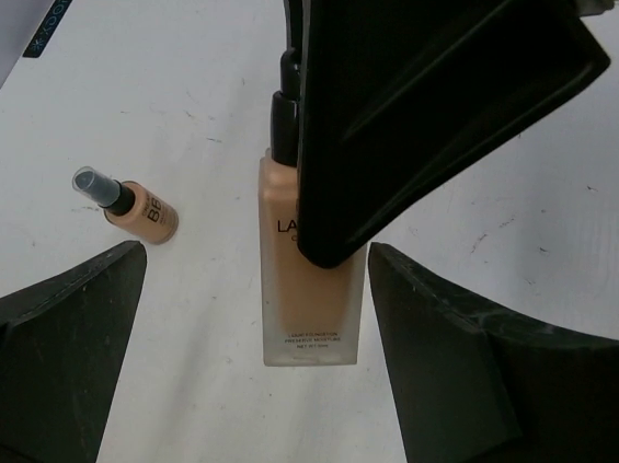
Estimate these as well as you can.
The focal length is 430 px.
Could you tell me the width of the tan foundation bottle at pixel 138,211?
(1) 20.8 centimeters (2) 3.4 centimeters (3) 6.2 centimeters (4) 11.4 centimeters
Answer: (2) 3.4 centimeters
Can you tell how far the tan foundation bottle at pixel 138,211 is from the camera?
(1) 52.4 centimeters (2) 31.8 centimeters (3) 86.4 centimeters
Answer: (2) 31.8 centimeters
